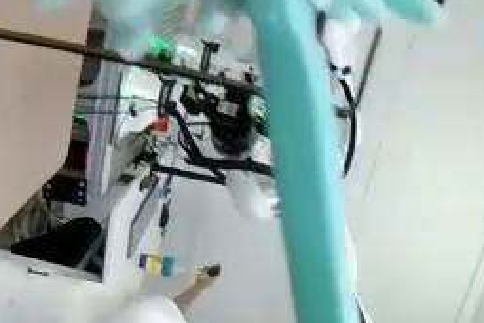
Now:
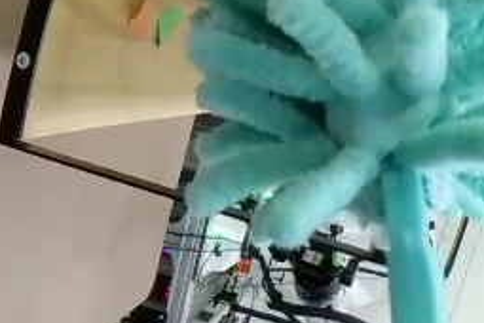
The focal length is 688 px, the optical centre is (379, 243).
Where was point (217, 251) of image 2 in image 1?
[132, 111]
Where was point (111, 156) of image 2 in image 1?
[7, 18]
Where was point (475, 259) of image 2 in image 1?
[396, 105]
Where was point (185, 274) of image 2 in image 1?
[101, 138]
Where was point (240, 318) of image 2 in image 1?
[161, 178]
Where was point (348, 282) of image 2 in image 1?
[265, 131]
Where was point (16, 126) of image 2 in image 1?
out of view
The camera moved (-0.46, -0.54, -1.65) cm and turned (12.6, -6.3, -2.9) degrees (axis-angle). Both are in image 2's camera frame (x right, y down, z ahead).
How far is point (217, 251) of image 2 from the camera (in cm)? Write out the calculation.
Same point in image 1: (132, 111)
Lens distortion: too large to triangulate
Depth by eye ~ 208.7 cm
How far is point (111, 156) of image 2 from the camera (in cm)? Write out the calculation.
Same point in image 1: (7, 18)
Lens distortion: too large to triangulate
Depth by eye ~ 78.6 cm
